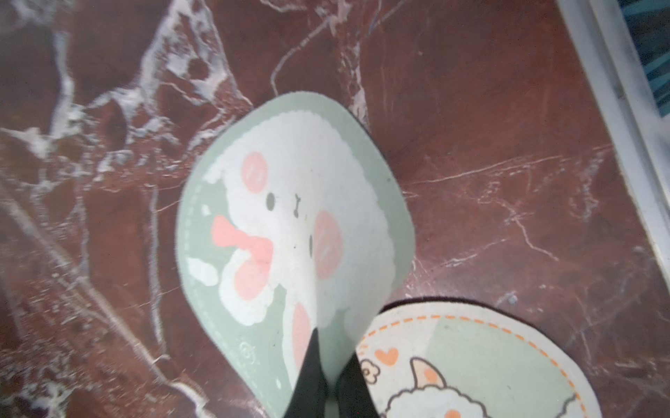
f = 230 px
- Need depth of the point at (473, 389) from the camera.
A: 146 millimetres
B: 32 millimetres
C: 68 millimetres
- A
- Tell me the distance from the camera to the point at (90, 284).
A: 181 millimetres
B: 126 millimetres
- A
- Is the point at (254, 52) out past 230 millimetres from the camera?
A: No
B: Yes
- A
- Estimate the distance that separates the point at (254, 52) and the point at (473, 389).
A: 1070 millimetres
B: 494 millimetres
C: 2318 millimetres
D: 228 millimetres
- D
